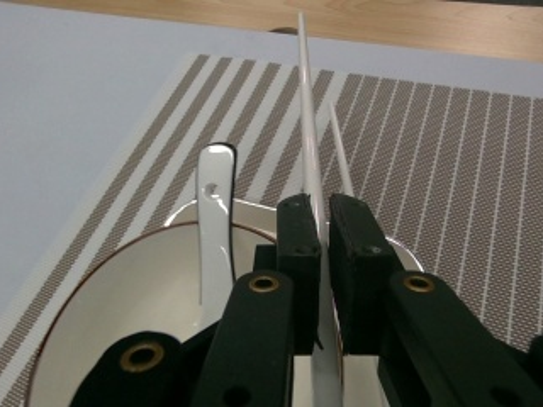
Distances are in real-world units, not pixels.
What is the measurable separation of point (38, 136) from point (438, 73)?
1.061 ft

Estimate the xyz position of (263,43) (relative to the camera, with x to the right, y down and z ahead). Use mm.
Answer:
(-6, -139, 319)

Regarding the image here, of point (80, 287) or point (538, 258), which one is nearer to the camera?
point (80, 287)

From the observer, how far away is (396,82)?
0.875 ft

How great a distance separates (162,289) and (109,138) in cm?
17.6

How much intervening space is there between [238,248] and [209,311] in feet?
0.098

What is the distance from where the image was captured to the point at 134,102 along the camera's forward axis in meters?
0.314

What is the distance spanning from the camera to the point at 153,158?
27.7cm

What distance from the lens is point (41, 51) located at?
38.3 centimetres

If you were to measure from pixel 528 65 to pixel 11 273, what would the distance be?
0.383 m

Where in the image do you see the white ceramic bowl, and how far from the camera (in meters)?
(121,326), 0.164 meters

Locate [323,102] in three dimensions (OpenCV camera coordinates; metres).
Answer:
(0.039, -0.075, 0.271)

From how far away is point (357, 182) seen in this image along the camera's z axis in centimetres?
23.1

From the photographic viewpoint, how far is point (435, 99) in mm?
252

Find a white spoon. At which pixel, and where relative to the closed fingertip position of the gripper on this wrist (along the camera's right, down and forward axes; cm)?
(214, 221), offset (-3.7, 0.1, 3.9)

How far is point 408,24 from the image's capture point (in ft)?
1.071

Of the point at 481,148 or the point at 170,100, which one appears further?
the point at 170,100

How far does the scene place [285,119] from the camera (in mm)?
270

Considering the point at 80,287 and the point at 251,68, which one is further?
the point at 251,68
